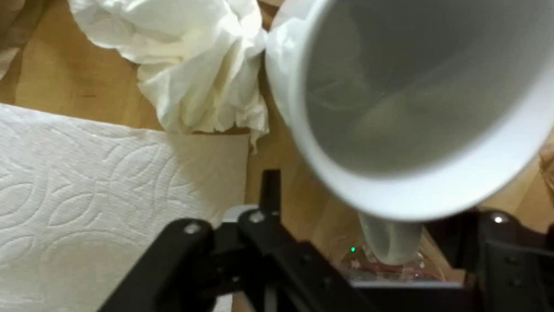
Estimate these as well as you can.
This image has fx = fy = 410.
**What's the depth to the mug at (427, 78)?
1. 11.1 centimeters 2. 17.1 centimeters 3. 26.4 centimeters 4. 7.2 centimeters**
2

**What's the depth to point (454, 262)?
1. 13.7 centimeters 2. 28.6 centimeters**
1

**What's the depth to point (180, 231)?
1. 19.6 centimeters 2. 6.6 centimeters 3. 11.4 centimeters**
3

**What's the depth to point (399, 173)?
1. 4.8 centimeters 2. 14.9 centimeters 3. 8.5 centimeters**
2

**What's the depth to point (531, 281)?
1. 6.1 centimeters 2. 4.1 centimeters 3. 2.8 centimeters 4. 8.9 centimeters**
4

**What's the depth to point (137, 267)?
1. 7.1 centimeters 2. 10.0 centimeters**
2

